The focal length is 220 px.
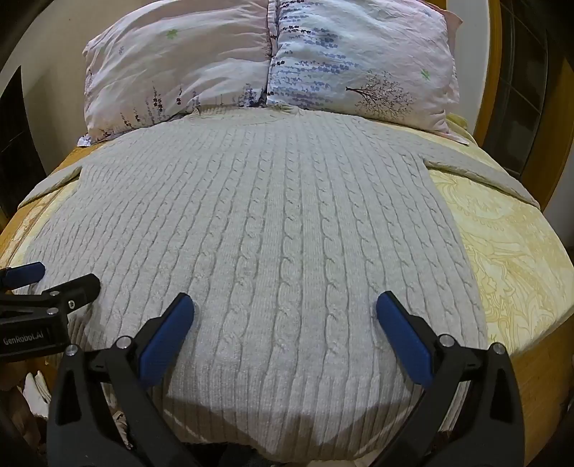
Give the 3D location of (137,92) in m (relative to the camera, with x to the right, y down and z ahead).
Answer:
(-0.322, -0.314, 0.321)

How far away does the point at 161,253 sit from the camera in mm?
139

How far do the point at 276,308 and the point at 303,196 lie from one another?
0.332 feet

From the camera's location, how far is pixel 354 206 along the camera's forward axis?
0.175 metres

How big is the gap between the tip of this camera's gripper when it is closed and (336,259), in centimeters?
3.9

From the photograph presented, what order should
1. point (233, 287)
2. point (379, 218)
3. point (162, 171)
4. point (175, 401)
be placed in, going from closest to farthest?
point (175, 401)
point (233, 287)
point (379, 218)
point (162, 171)

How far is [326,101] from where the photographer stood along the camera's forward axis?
0.362 meters

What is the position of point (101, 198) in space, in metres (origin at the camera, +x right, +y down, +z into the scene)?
(-0.217, -0.044, 0.190)

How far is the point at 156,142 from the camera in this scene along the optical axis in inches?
11.81

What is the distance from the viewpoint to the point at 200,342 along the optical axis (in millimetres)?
99

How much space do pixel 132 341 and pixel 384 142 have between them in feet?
1.151

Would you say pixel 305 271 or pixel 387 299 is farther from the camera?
pixel 305 271

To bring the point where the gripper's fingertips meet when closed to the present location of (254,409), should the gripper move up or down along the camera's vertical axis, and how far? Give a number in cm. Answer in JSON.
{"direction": "down", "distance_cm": 4.3}

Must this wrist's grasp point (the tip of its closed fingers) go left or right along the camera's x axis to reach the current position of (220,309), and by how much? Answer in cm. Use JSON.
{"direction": "left", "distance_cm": 3.7}

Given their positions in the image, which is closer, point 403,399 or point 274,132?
point 403,399

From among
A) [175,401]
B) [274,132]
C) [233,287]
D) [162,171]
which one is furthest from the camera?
[274,132]

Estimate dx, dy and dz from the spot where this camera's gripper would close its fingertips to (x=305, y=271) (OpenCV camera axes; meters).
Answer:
(0.011, -0.016, 0.002)

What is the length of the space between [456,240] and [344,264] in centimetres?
10.9

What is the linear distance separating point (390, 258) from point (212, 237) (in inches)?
4.87

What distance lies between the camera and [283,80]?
1.132 feet

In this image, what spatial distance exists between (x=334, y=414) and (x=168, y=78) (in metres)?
0.551

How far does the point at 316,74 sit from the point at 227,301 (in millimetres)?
412

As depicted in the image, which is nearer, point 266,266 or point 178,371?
point 178,371

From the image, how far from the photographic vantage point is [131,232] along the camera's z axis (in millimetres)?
152

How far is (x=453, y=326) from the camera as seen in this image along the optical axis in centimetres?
9.8

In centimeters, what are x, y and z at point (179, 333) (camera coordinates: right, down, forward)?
(-5.1, 4.6, 9.0)

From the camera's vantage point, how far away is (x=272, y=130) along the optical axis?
30.0cm
